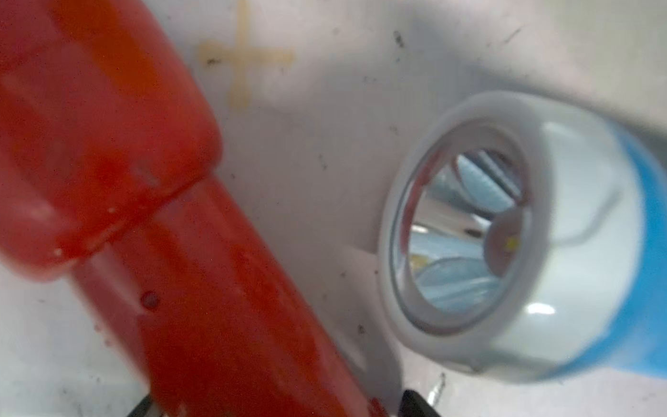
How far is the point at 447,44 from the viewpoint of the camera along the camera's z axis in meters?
0.086

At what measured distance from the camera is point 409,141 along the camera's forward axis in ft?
0.289

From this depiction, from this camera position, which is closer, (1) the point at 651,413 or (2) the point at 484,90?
(2) the point at 484,90

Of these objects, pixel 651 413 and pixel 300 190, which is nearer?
pixel 300 190

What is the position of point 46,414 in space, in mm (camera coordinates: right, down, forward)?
(-87, 59, 83)

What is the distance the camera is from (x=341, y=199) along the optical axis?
0.087 meters

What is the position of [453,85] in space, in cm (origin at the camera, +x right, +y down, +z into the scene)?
(2.9, -2.9, 8.8)

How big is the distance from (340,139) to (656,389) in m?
0.119

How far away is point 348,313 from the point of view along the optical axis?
0.092 meters

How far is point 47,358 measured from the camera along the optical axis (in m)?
0.081

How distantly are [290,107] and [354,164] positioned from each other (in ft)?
0.071

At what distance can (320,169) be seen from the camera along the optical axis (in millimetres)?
85

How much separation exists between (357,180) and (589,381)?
0.092 metres

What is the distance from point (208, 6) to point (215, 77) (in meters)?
0.015

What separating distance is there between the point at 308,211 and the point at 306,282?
19 mm

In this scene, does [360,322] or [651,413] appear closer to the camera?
[360,322]

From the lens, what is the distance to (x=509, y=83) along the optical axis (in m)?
0.090

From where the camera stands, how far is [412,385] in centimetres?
10.0

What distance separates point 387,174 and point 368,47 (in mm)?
30

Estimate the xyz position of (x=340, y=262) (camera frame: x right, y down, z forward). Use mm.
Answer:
(1, 14, 89)

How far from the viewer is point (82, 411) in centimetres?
8.5
